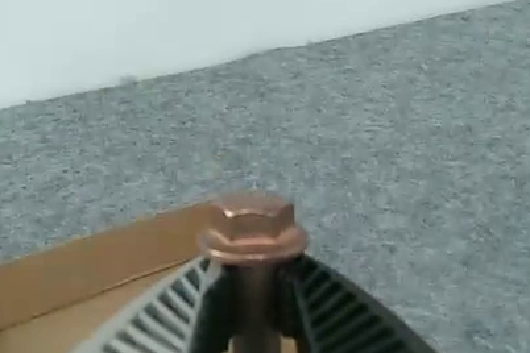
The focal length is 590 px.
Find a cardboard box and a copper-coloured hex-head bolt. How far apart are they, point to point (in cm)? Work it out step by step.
Cardboard box: pixel (1, 324), depth ≈ 25.5 cm
Copper-coloured hex-head bolt: pixel (253, 232), depth ≈ 10.2 cm
Offset in the image plane ≈ 13.3 cm
Depth offset = 25.5 − 10.2 = 15.3 cm
Total distance = √(offset in the image plane² + depth offset²) = √(13.3² + 15.3²) = 20.3 cm
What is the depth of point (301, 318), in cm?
9.6
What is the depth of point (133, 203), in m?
0.318
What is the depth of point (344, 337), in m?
0.090
